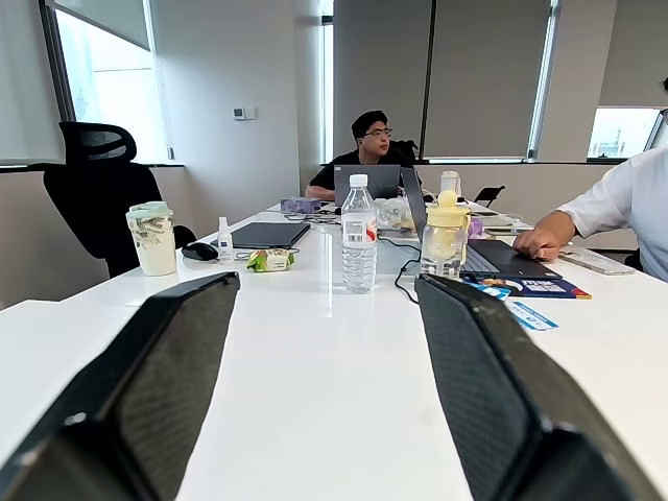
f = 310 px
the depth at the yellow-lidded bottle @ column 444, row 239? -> ~24.4 in
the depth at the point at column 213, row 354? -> ~3.3 in
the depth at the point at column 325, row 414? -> ~12.9 in
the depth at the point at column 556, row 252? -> ~31.1 in
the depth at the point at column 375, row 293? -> ~24.2 in
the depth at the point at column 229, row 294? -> ~3.8 in
